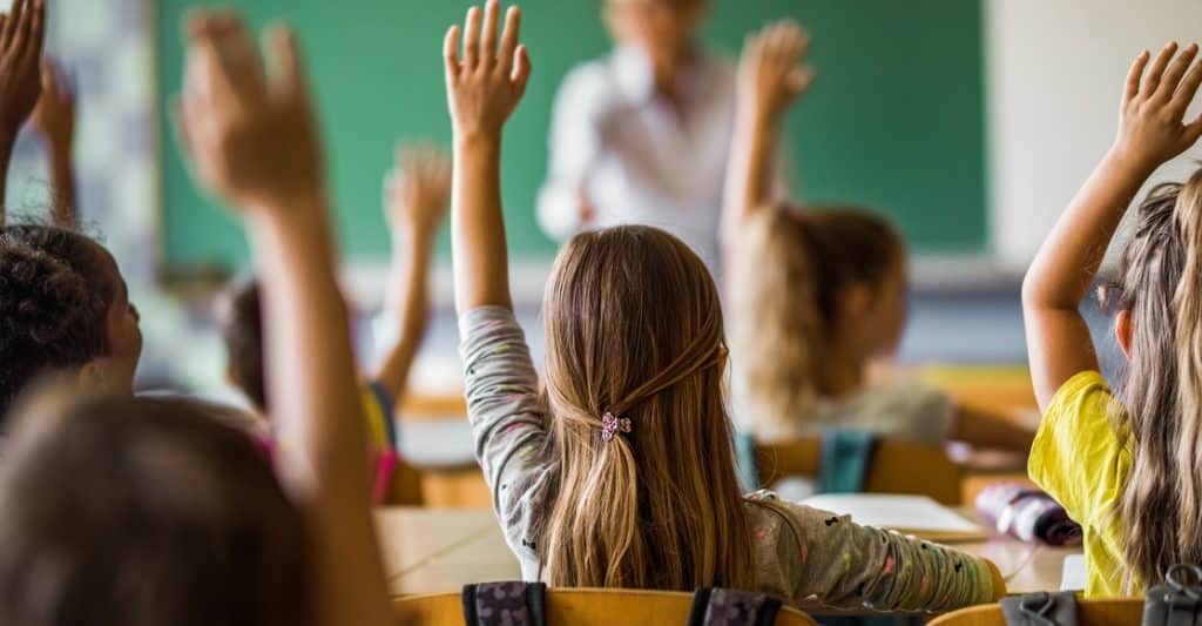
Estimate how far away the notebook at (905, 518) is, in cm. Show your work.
Opposite edges: (809, 497), (988, 536)
True size ≈ 21.1 cm
Size in pixels = √((988 − 809)² + (536 − 497)²) = 183 px
Focal length ≈ 2950 px
Distance from the camera = focal length × true size ÷ size in pixels = 2950 × 21.1 ÷ 183 = 340.1 cm
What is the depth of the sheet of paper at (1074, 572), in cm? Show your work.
Opposite edges: (1072, 554), (1072, 591)
True size ≈ 3.9 cm
Size in pixels = 591 − 554 = 37 px
Distance from the camera = focal length × true size ÷ size in pixels = 2950 × 3.9 ÷ 37 = 310.9 cm
